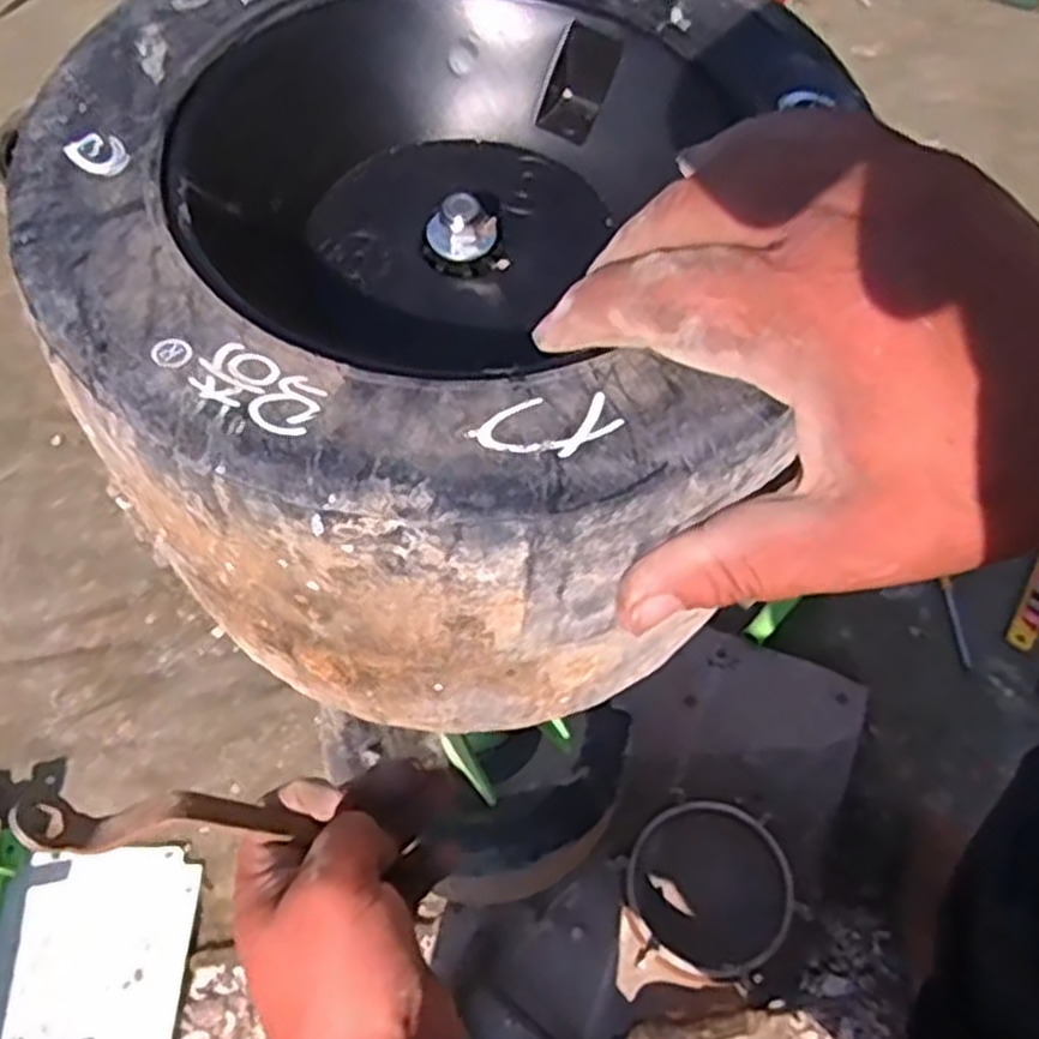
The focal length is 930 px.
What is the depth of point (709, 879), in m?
0.808
